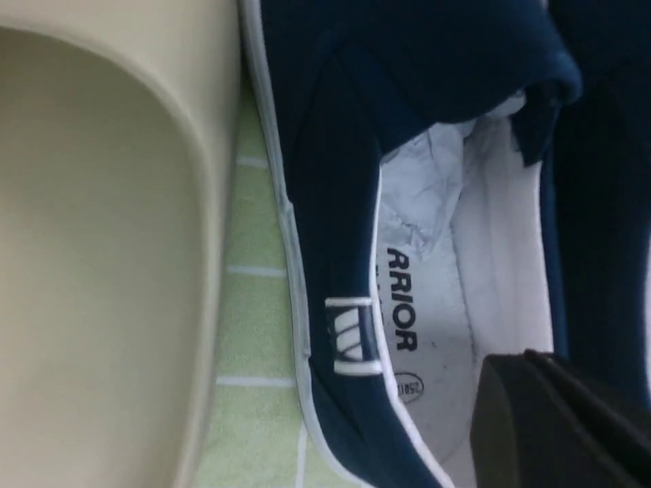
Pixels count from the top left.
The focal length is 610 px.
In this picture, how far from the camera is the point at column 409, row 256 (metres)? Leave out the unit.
0.218
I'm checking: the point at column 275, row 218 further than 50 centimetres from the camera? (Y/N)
N.
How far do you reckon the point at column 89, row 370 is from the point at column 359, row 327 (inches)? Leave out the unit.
3.3
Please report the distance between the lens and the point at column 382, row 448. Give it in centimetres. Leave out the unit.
16.5
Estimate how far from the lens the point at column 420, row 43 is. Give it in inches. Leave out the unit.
6.5
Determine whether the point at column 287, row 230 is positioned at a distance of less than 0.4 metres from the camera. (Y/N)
Y.
